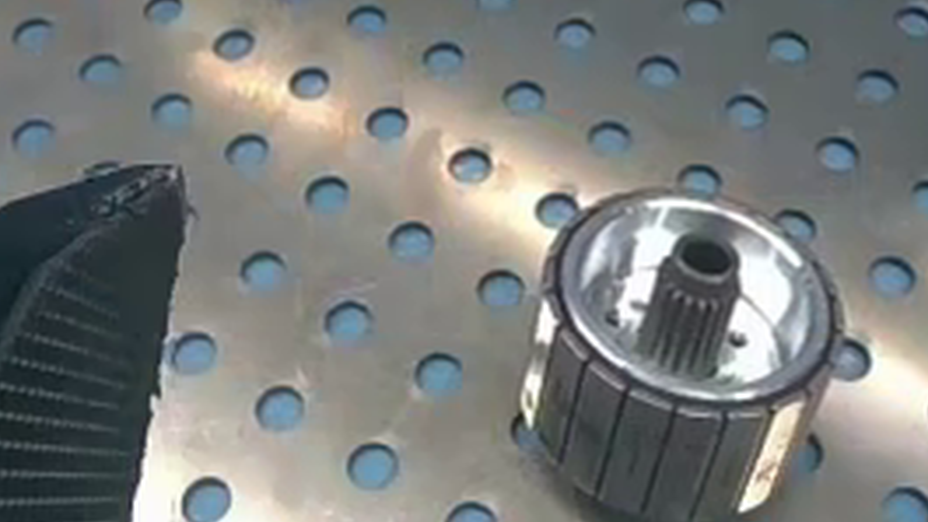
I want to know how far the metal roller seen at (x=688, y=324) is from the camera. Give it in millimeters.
173 mm
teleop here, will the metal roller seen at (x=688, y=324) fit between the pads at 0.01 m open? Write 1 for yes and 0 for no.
0
